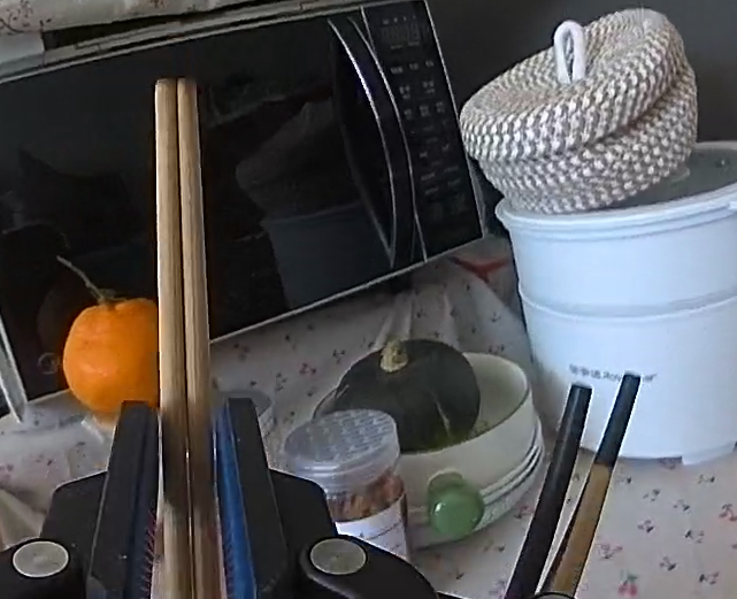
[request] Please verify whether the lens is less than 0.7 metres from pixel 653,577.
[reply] yes
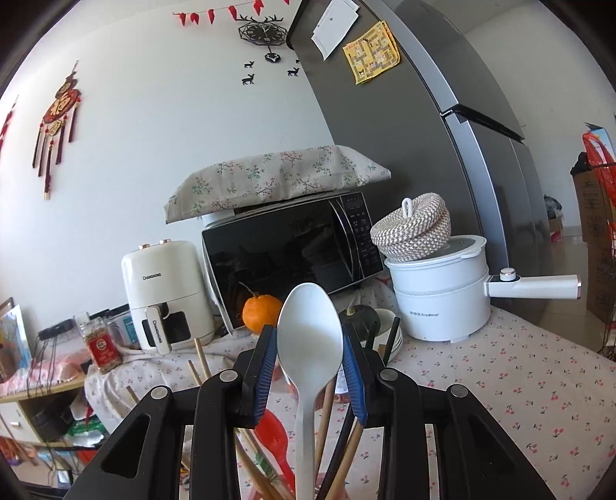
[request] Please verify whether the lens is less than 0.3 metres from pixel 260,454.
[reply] yes
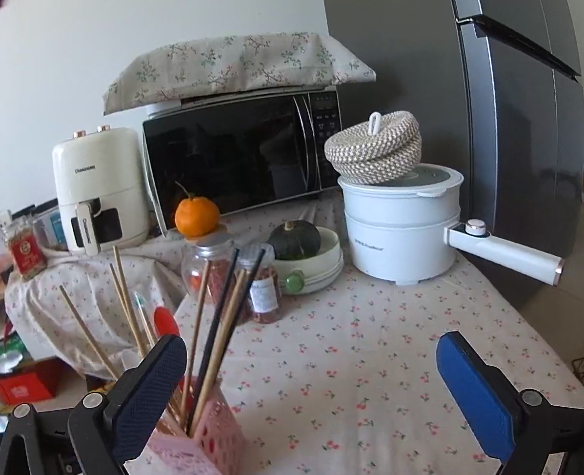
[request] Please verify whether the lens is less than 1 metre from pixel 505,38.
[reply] yes
